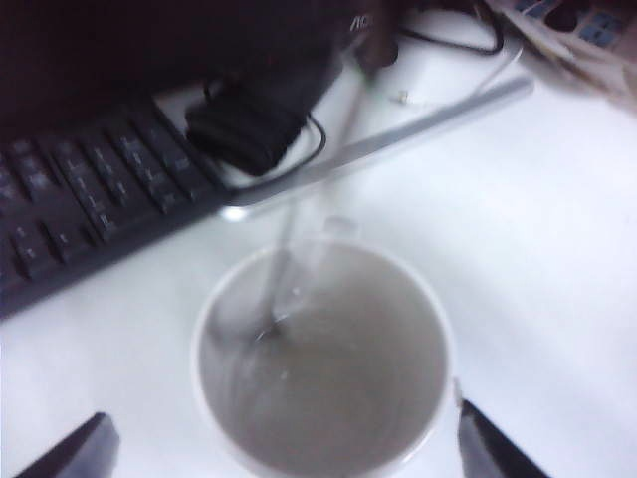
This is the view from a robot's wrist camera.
(1) Estimate depth: point (475,242).
1) 0.324 m 2) 0.110 m 3) 0.188 m
Solution: 1
(2) From this vantage point, how far off is point (530,25)?
1) 0.467 m 2) 0.244 m 3) 0.127 m 4) 0.066 m
Solution: 1
(3) What's the depth to point (49,319)?
1) 0.148 m 2) 0.270 m 3) 0.495 m
Solution: 2
(4) I'm trying to figure out if point (164,102) or point (184,332) is closer to the camera. Which?
1) point (184,332) 2) point (164,102)
Solution: 1
(5) Point (173,115) — depth?
1) 0.375 m 2) 0.198 m
Solution: 1
(6) What's the z-distance of point (307,211) from the camera?
1) 0.698 m 2) 0.331 m 3) 1.475 m
Solution: 2
(7) How far would I have to move to get from point (307,211) to point (49,319) in a straight line?
1) 0.176 m 2) 0.117 m
Solution: 1
